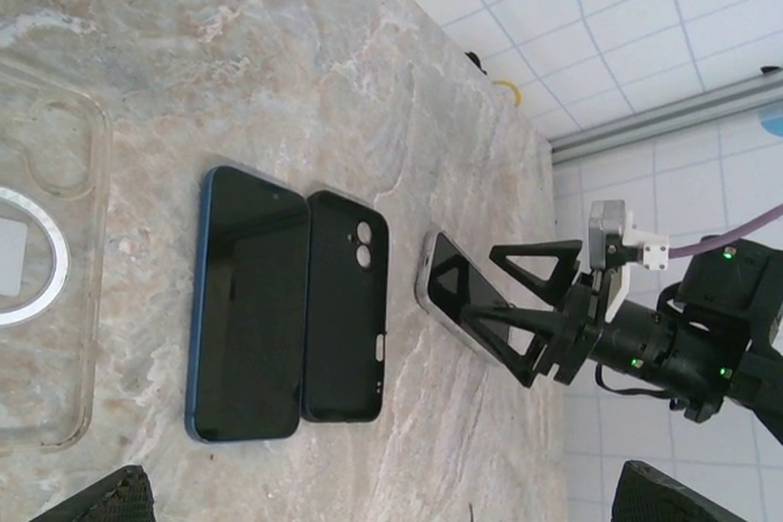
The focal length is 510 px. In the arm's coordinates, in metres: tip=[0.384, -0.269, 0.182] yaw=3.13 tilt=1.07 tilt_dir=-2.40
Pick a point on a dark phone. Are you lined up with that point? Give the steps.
Dark phone: pixel (253, 238)
Going straight down, the gripper lands at: (32, 446)
Error right in the picture ~ 0.096 m
Error up in the picture ~ 0.107 m
Picture right, in the arm's axes = (cos(yaw), sin(yaw)) = (cos(3.13), sin(3.13)) = (-1.000, 0.012)
Picture up, in the arm's axes = (-sin(yaw), cos(yaw)) = (-0.012, -1.000)
Move = error right * picture right + error up * picture up = 0.096 * (-1.000, 0.012) + 0.107 * (-0.012, -1.000) = (-0.097, -0.106) m
New position = tip + move = (0.384, -0.269) + (-0.097, -0.106) = (0.287, -0.375) m
Distance to move = sqrt((-0.097)**2 + (-0.106)**2) = 0.144 m
Lined up (within 0.02 m)? 0.144 >= 0.02, so no
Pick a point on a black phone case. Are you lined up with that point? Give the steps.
Black phone case: pixel (346, 292)
Going straight down, the gripper lands at: (32, 446)
Error right in the picture ~ 0.178 m
Error up in the picture ~ 0.089 m
Picture right, in the arm's axes = (cos(yaw), sin(yaw)) = (cos(3.13), sin(3.13)) = (-1.000, 0.012)
Picture up, in the arm's axes = (-sin(yaw), cos(yaw)) = (-0.012, -1.000)
Move = error right * picture right + error up * picture up = 0.178 * (-1.000, 0.012) + 0.089 * (-0.012, -1.000) = (-0.179, -0.087) m
New position = tip + move = (0.384, -0.269) + (-0.179, -0.087) = (0.205, -0.356) m
Distance to move = sqrt((-0.179)**2 + (-0.087)**2) = 0.199 m
Lined up (within 0.02 m)? 0.199 >= 0.02, so no
